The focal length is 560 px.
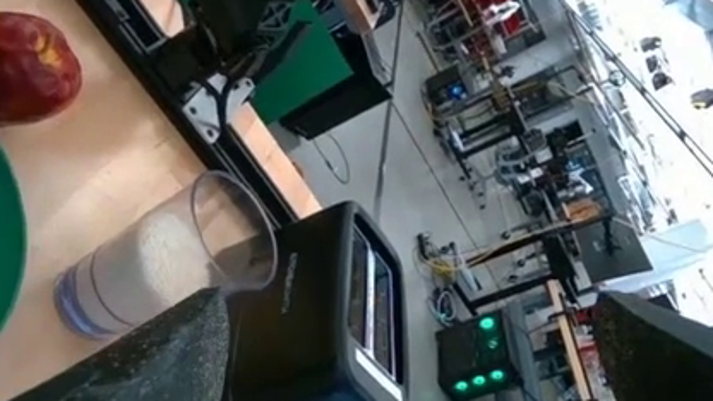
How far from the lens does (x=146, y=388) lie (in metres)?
0.071

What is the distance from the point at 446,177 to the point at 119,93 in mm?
4435

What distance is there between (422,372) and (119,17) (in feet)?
9.287

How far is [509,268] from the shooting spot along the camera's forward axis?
4.375 m

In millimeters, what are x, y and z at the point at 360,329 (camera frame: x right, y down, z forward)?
(4, 106, 454)

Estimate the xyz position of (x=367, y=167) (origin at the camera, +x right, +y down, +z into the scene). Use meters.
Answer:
(0.071, -0.205, 3.538)

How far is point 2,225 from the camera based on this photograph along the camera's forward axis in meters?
0.350

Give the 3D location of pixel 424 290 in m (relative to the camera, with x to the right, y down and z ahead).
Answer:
(0.445, 0.593, 3.650)

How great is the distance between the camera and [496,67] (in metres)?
4.967

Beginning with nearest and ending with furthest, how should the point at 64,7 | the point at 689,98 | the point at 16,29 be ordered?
the point at 16,29, the point at 64,7, the point at 689,98

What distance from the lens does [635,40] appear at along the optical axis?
4.788 meters

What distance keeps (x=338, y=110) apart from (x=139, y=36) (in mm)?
1960

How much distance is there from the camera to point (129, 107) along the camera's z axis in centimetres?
56.5

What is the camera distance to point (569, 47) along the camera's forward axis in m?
4.897

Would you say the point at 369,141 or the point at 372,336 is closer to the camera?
the point at 372,336

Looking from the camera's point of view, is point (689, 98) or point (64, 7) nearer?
point (64, 7)

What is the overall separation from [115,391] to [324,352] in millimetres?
362

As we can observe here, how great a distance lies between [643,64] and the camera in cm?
480.3

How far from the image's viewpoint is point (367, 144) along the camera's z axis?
370.9 cm

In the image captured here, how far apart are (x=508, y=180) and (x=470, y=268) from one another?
3.627 feet

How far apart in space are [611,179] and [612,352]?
5144mm

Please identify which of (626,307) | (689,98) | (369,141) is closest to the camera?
(626,307)

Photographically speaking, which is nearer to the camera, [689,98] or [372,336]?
[372,336]
